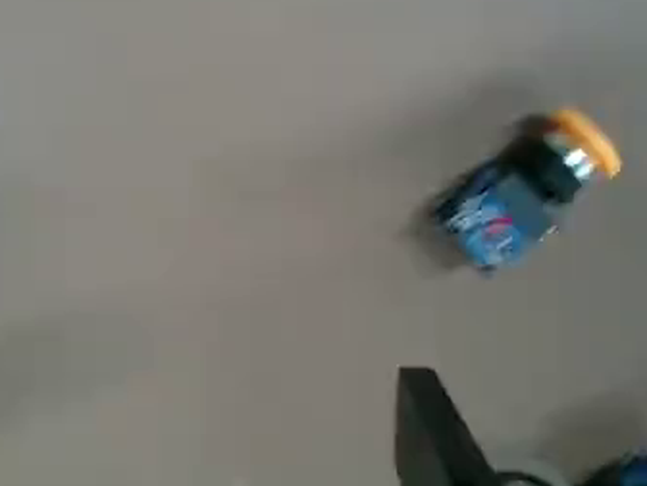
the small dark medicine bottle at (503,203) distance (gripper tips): 0.219 m
